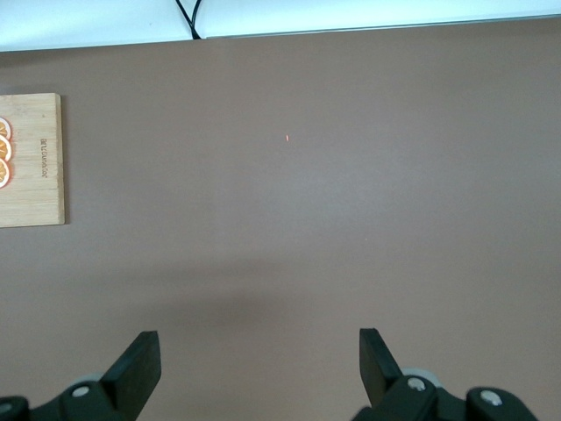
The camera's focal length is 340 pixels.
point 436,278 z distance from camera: 59.8 centimetres
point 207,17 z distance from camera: 61.9 centimetres
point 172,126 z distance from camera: 61.8 centimetres
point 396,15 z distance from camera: 60.9 centimetres
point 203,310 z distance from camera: 60.5 centimetres
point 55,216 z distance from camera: 60.5 centimetres
